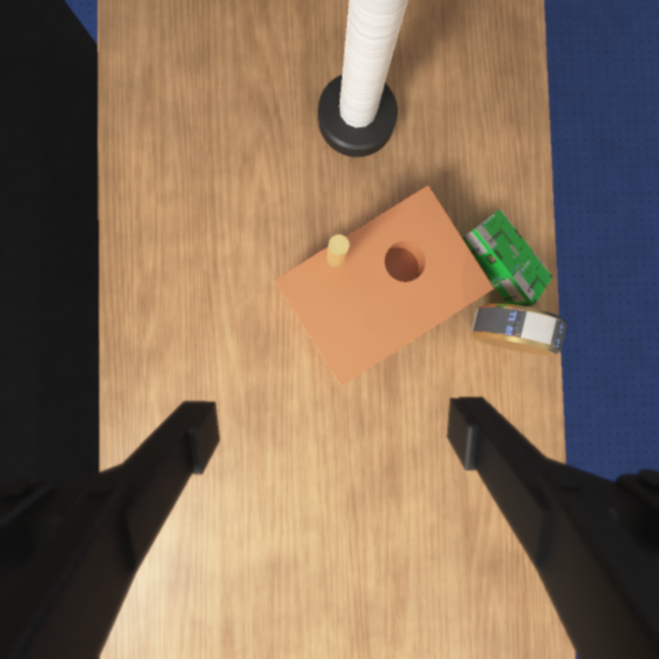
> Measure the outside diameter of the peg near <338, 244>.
Approx. 1.9 centimetres
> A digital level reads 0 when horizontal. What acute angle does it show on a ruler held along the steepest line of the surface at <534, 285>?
Approx. 36 deg
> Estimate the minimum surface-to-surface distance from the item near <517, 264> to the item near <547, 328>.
Approx. 1.2 centimetres
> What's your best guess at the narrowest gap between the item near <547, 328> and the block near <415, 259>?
Approx. 0.8 centimetres
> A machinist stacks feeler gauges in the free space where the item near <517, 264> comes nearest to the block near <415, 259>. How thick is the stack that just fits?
Approx. 1.4 centimetres
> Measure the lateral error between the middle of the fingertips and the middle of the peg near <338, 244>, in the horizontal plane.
Approx. 11.0 centimetres
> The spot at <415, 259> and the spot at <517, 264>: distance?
Approx. 10.7 centimetres
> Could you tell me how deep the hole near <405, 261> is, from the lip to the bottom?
Approx. 2.8 centimetres
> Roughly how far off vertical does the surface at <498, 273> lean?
Approx. 0 deg
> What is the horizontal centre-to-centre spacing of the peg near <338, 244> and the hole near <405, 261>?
Approx. 7.3 centimetres
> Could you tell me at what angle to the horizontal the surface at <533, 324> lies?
Approx. 10 deg
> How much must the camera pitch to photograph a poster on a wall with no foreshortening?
Approx. 87 deg
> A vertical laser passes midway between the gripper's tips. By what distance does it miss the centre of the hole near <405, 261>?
Approx. 13.8 centimetres
